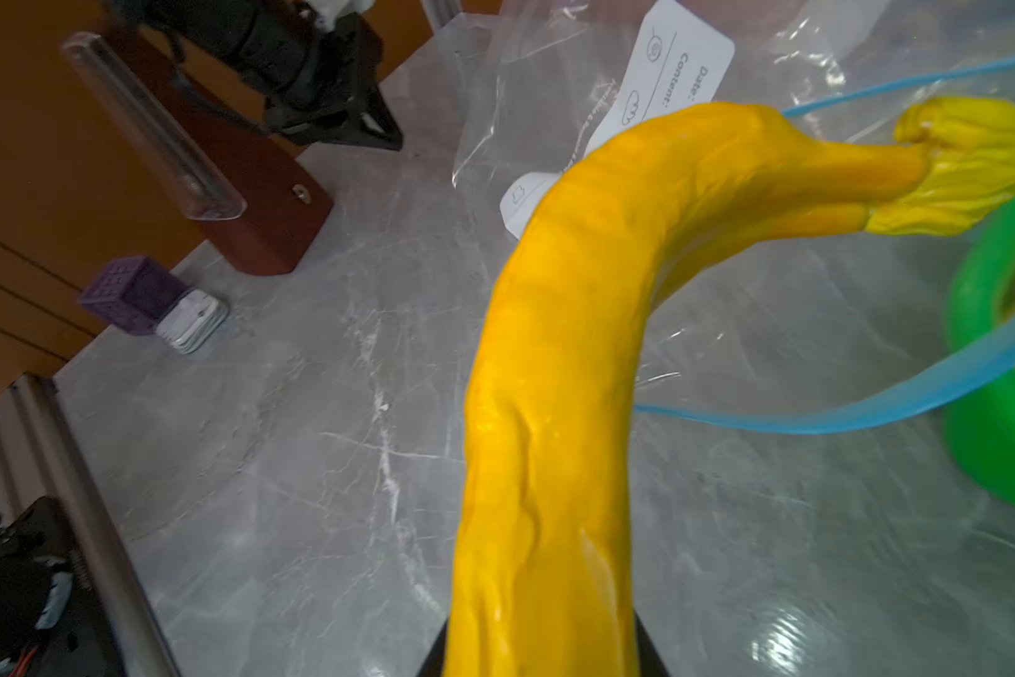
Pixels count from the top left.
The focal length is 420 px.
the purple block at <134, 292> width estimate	77 mm
